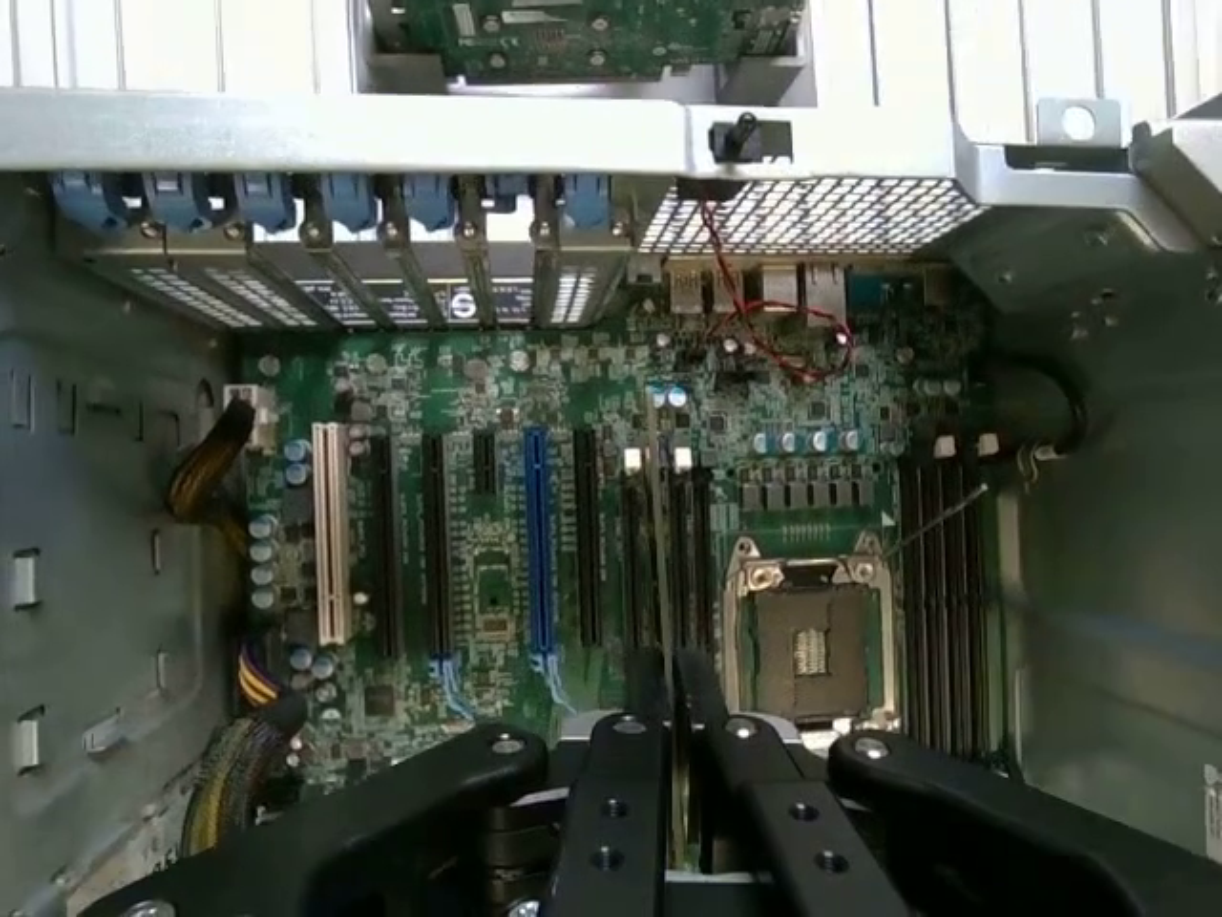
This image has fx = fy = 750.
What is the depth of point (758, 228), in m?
0.260
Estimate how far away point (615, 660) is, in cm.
32.0
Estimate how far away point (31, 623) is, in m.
0.182
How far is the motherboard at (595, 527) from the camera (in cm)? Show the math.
Real size ~ 27.7 cm
Endpoints: (250, 567), (899, 493)
Apparent size = sqrt((899 - 250)**2 + (567 - 493)**2) = 653 px
Depth = focal length * real size / apparent size = 750 * 27.7 / 653 = 31.8 cm
